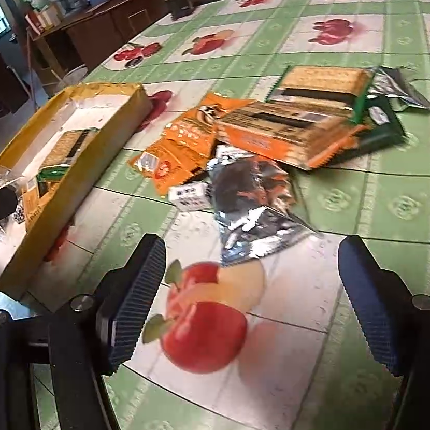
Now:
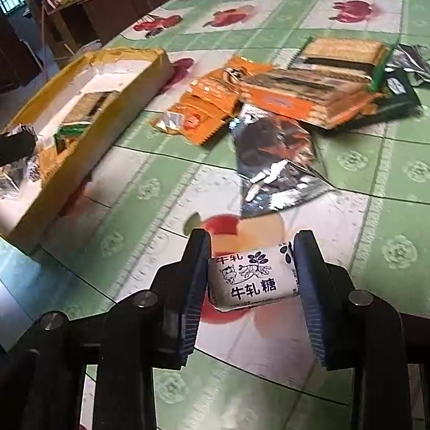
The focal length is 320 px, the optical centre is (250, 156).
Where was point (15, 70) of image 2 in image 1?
[3, 97]
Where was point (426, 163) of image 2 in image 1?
[412, 197]
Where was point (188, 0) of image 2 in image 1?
[168, 26]
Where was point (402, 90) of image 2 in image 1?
[385, 119]
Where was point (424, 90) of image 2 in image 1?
[408, 116]
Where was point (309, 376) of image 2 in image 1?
[294, 424]
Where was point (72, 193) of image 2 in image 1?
[55, 238]
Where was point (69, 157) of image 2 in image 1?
[51, 201]
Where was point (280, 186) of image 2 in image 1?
[259, 233]
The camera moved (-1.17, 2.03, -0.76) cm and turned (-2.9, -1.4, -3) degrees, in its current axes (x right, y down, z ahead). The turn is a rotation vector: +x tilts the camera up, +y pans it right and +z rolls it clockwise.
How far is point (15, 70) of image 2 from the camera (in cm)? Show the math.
Same point in image 1: (3, 97)
Lens distortion: too large to triangulate
Estimated depth ~ 295.2 cm
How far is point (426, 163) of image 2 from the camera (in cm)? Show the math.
Same point in image 1: (412, 197)
Lens distortion: too large to triangulate
Estimated depth ~ 21.3 cm
